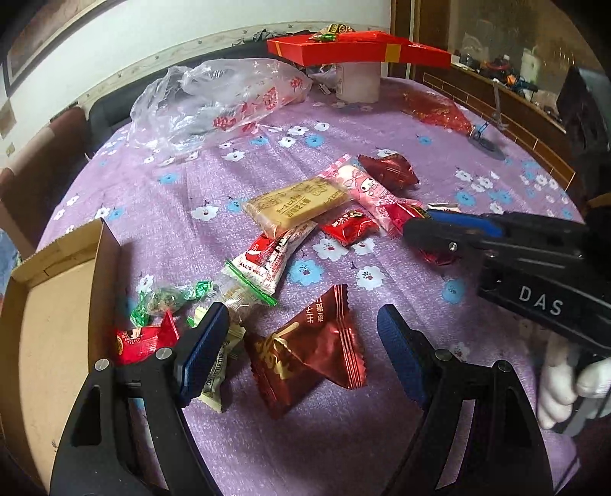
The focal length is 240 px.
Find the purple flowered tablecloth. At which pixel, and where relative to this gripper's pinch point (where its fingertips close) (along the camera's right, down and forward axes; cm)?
(267, 438), offset (-1.9, 6.8, -3.4)

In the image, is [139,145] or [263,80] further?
[263,80]

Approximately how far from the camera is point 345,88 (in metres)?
0.35

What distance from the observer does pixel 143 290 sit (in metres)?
0.15

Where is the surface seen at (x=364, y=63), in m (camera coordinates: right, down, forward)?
(0.107, -0.323, 0.303)

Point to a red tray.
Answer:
[359, 47]

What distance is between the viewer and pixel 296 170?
23.0cm

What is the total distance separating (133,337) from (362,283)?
6.17 inches

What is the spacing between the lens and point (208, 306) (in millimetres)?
146

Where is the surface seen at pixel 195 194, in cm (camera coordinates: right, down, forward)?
(-10.9, -5.6, 21.8)

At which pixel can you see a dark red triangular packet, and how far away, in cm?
(309,351), 9.9 cm

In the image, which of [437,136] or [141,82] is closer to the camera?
[437,136]

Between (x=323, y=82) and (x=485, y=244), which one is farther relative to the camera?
(x=323, y=82)

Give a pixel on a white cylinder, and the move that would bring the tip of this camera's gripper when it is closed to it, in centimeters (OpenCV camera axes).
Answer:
(359, 82), offset (10.1, -33.4, 20.4)

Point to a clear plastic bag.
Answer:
[214, 95]

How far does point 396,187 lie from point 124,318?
0.829 feet

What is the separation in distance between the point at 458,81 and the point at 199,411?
1.38 m

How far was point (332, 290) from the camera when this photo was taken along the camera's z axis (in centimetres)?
11.4

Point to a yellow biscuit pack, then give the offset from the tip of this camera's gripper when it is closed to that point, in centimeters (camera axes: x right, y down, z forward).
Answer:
(298, 204), offset (-0.3, -6.8, 4.0)

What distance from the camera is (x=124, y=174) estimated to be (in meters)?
0.27

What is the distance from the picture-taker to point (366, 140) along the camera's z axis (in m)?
0.27

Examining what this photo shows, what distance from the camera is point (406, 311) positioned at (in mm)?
138

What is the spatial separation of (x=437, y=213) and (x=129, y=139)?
0.34 m
